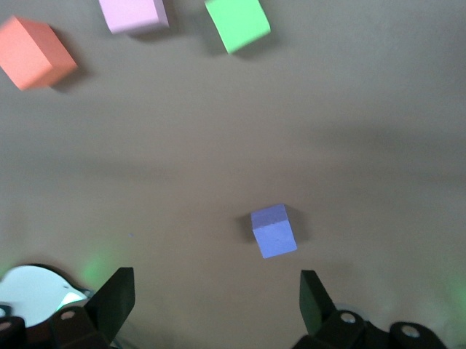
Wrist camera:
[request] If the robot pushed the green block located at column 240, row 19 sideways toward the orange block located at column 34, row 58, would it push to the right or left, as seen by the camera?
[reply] left
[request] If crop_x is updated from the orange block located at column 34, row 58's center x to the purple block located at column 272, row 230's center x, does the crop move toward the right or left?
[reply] right
